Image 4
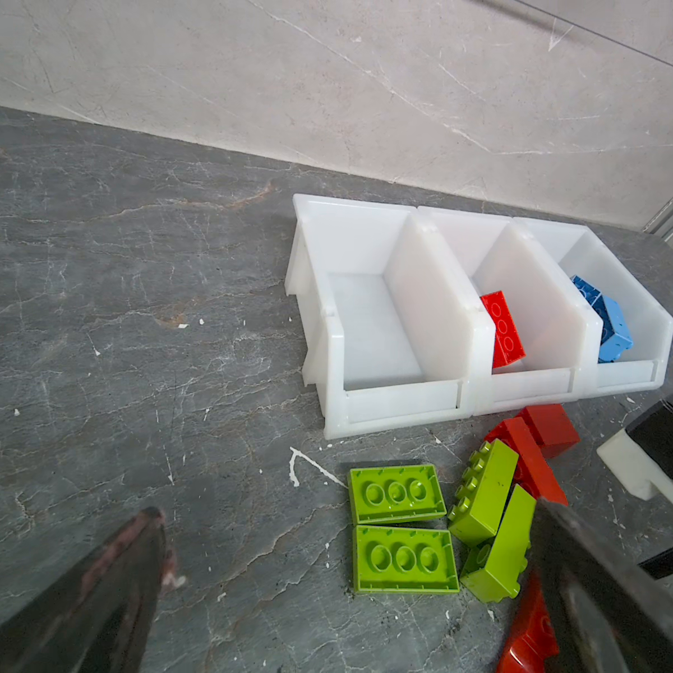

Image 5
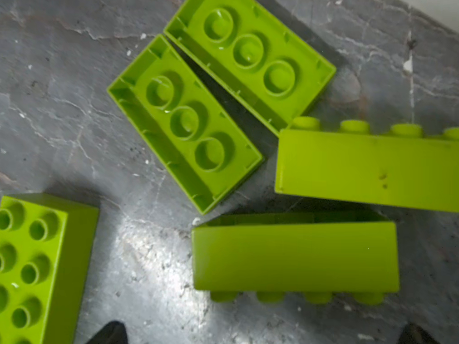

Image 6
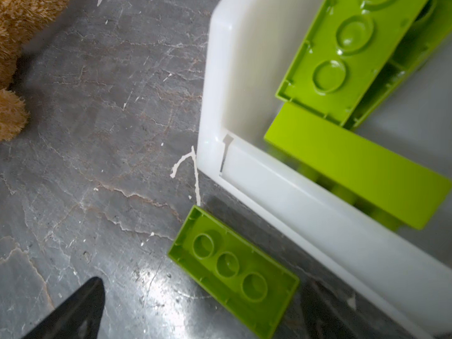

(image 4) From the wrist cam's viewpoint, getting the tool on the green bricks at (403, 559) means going down.
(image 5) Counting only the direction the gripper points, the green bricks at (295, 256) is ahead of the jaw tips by 0.01m.
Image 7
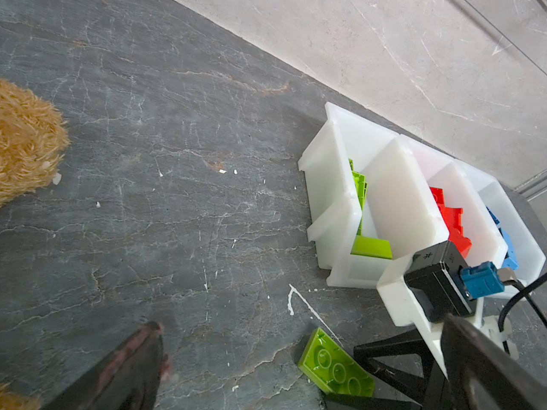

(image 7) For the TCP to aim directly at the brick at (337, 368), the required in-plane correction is 0.03m to the right and 0.15m down.
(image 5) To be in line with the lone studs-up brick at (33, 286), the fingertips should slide 0.09m to the left.
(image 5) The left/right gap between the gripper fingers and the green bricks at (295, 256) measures 0.01m to the right.
